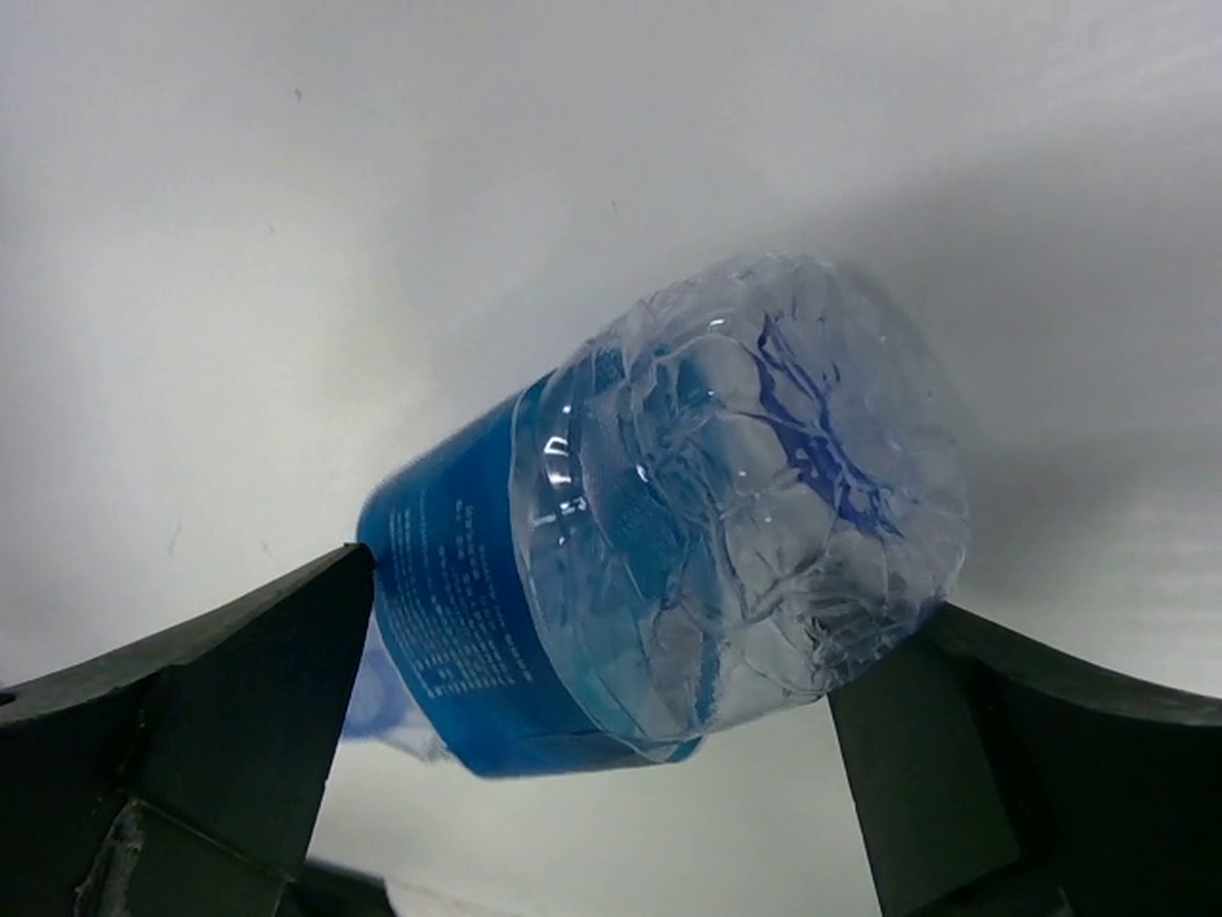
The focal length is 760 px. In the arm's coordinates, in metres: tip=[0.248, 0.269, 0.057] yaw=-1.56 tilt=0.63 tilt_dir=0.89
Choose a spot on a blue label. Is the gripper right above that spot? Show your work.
Blue label: at (451, 610)
Going straight down, the gripper lands at: (588, 561)
Gap right in the picture ≈ -0.009 m
Gap up in the picture ≈ 0.006 m, after correcting for the viewing angle (in raw pixels, the point is below the landing spot)
Picture right, in the arm's axes = (cos(yaw), sin(yaw)) = (cos(-1.56), sin(-1.56)) = (0.011, -1.000)
Picture up, in the arm's axes = (-sin(yaw), cos(yaw)) = (1.000, 0.011)
Move = gap right · picture right + gap up · picture up = -0.009 · (0.011, -1.000) + 0.006 · (1.000, 0.011) = (0.006, 0.009) m
New position = tip + move = (0.248, 0.269) + (0.006, 0.009) = (0.254, 0.278) m
Distance to move = √(0.006² + 0.009²) = 0.011 m
Lined up (within 0.02 m)? 0.011 < 0.02, so yes
